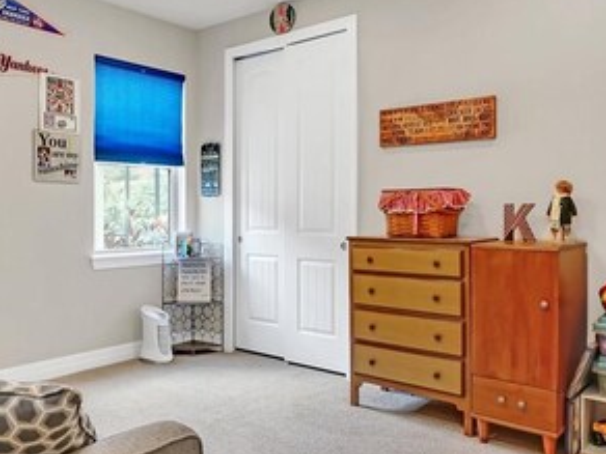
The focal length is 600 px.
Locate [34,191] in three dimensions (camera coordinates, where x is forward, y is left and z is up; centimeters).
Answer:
(381, 176, 23)

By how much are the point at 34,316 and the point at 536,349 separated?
298cm

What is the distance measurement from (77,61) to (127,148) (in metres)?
0.70

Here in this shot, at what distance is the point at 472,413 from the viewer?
3.05m

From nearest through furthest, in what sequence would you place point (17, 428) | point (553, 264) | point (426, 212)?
point (17, 428) → point (553, 264) → point (426, 212)

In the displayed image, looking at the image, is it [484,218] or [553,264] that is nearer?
[553,264]

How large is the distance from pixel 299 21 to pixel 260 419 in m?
2.71

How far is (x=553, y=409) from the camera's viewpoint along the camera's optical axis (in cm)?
279

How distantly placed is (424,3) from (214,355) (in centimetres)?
289

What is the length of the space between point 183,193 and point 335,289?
5.14 ft

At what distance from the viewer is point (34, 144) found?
12.4 ft

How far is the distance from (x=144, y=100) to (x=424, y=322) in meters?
2.69

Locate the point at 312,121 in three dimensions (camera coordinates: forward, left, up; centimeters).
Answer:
(426, -5, 75)

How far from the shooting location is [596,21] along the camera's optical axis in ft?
10.2

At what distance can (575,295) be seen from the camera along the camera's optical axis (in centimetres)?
300

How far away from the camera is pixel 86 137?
4080 mm

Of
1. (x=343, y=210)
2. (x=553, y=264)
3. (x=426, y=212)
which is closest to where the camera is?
(x=553, y=264)

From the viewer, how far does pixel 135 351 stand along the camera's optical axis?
14.6ft

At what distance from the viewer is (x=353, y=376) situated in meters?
3.47

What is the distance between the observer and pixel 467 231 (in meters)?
3.57

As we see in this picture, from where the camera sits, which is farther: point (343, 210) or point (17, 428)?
point (343, 210)

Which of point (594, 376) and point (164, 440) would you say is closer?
point (164, 440)

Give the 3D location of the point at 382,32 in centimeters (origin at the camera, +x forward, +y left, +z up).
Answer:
(387, -50, 125)
